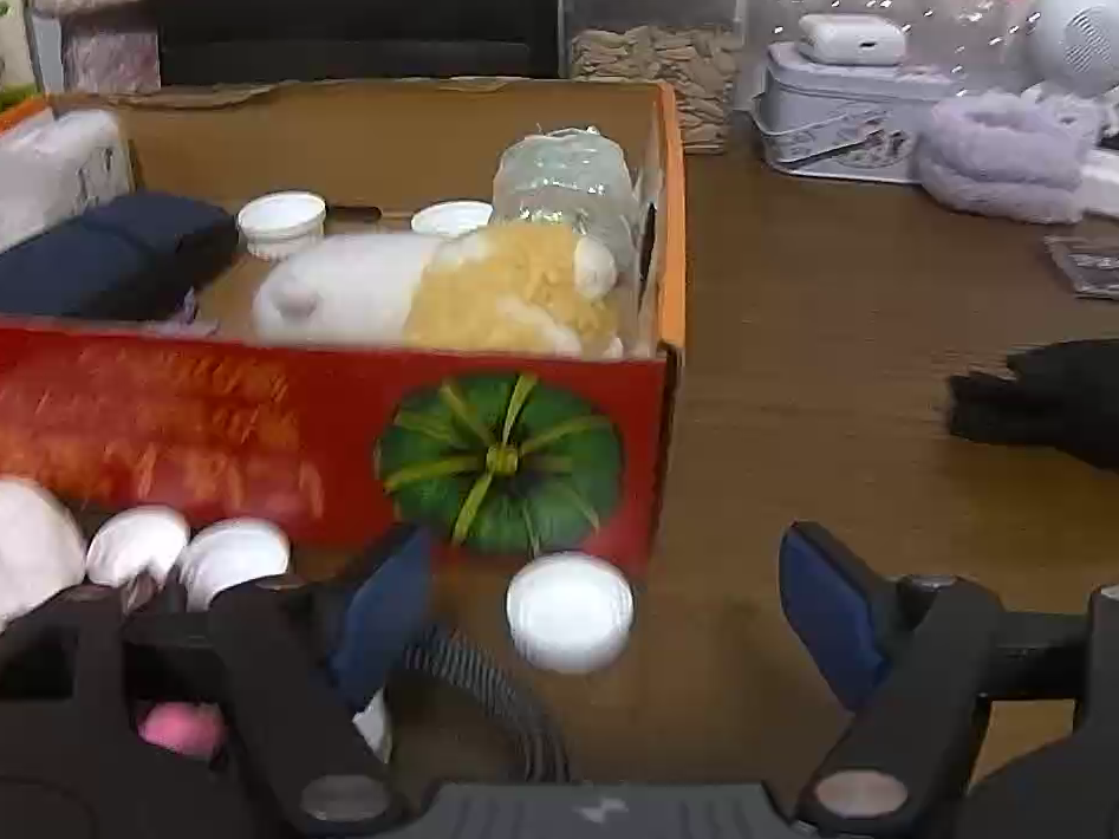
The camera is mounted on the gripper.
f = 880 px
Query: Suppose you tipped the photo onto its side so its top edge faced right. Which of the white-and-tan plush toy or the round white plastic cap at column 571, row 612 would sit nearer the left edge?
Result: The round white plastic cap
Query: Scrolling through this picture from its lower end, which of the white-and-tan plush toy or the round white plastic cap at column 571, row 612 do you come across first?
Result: The round white plastic cap
